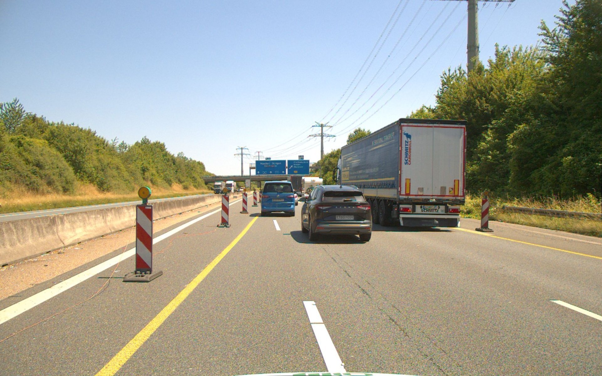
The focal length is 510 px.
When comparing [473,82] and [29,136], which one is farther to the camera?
[29,136]

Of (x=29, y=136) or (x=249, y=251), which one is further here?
(x=29, y=136)

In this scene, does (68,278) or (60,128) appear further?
(60,128)

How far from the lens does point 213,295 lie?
7202mm

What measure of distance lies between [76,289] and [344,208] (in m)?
7.97

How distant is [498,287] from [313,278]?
117 inches

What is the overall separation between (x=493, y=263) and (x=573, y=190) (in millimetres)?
17344

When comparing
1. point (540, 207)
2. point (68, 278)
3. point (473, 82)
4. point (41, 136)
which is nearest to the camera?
point (68, 278)

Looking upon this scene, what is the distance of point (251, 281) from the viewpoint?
8322mm

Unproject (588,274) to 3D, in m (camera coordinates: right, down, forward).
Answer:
(5.18, 1.56, 9.29)

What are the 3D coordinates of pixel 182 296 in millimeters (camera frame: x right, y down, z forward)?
(-1733, 1490, 7091)

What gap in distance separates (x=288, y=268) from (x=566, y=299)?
4.73m

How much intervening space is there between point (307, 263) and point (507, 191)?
24.7 meters

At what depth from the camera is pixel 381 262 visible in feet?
34.8

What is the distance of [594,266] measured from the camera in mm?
10193

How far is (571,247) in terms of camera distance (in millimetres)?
13666

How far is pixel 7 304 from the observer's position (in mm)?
6507

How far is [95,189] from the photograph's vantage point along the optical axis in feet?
261

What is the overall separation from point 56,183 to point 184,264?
61375mm

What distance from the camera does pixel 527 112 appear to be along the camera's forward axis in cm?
3482

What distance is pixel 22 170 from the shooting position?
57.7 metres

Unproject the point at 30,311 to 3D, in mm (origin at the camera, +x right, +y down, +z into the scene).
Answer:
(-3317, 1458, 6094)

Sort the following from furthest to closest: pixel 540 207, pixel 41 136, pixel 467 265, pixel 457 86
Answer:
pixel 41 136 → pixel 457 86 → pixel 540 207 → pixel 467 265
